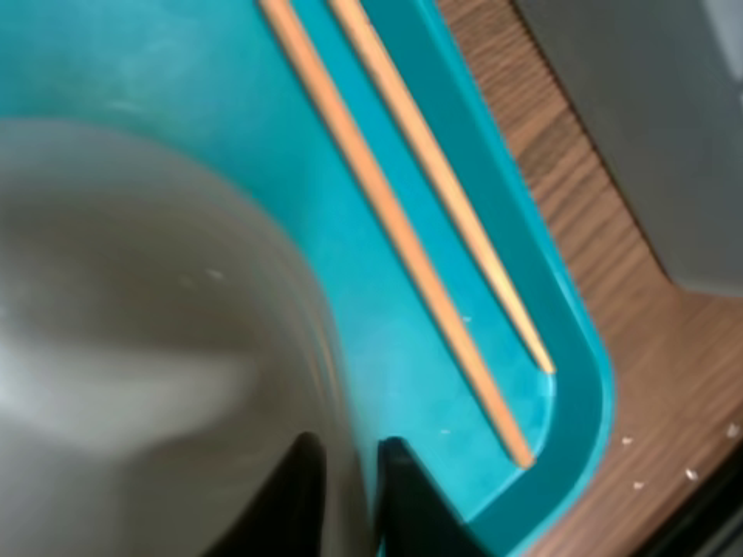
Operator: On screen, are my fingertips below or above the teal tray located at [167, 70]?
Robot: below
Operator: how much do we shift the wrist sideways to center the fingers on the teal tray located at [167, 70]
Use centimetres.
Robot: 4.8 centimetres to the left
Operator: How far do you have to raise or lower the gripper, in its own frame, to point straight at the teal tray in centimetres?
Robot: 6.4 centimetres up
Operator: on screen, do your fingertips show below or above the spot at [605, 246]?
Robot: below
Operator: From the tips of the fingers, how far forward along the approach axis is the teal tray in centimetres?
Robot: ~7.1 centimetres
